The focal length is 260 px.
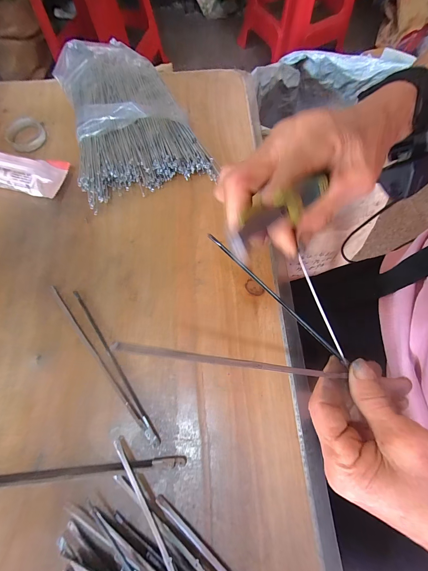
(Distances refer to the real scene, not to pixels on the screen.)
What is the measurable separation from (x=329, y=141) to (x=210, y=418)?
0.756 ft

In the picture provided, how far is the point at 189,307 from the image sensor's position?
0.26 meters

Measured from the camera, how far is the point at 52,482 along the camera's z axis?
0.697 ft

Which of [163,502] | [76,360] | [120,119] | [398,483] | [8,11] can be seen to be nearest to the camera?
[398,483]

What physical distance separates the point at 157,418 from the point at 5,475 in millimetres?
133

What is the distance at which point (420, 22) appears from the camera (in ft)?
3.95

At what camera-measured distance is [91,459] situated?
0.718 feet

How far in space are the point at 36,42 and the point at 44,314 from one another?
1.59m

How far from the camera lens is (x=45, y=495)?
21.2 centimetres

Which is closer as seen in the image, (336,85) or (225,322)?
(225,322)

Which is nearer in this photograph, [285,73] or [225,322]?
[225,322]

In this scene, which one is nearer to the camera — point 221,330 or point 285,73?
point 221,330

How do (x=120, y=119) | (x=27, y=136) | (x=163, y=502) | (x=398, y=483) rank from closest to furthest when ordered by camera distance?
(x=398, y=483)
(x=163, y=502)
(x=120, y=119)
(x=27, y=136)

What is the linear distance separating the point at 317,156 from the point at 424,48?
129.2 centimetres

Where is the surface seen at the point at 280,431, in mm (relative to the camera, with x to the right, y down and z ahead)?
(59, 129, 225)

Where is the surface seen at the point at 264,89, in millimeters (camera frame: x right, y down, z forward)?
(107, -415, 548)

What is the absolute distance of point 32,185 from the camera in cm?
29.7

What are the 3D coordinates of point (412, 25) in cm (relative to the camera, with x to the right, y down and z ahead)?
(93.4, -122.4, 121.1)

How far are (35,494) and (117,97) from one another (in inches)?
17.05

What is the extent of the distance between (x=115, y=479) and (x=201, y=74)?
50.0cm

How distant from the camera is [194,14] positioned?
1450 millimetres

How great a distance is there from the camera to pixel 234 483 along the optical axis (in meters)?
0.21

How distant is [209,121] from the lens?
0.34 meters
